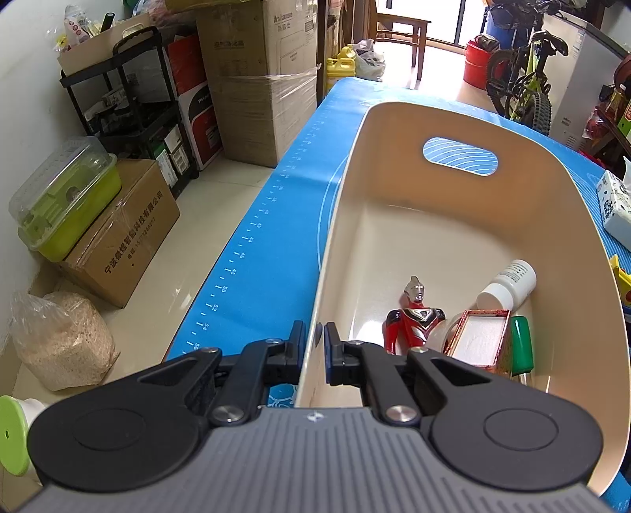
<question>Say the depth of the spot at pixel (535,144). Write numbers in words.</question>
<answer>Twenty-one centimetres.</answer>
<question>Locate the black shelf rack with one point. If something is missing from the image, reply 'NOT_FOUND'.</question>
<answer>(130,111)</answer>
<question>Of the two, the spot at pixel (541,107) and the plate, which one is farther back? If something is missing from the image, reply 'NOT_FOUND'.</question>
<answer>NOT_FOUND</answer>
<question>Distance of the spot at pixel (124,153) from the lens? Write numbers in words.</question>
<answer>Seventy-three centimetres.</answer>
